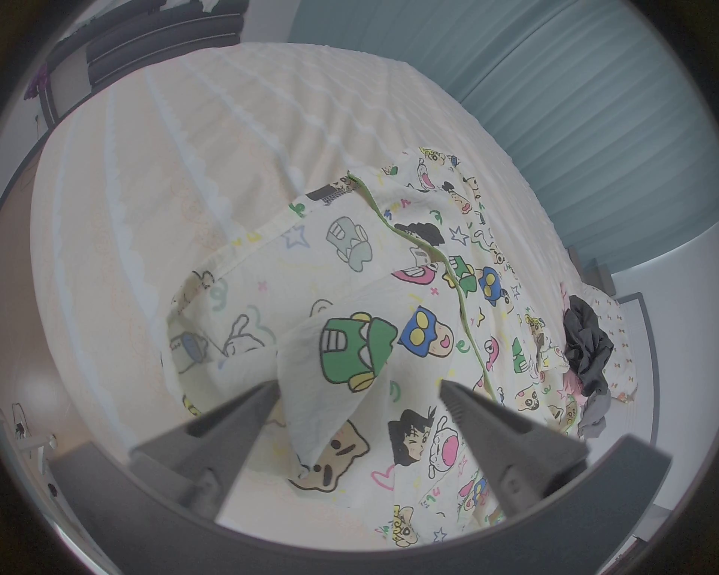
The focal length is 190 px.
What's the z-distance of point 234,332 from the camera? 10.2 cm.
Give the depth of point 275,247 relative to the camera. 13.0 cm.
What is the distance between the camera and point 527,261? 34.1 cm.
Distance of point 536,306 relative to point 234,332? 48.0 cm.
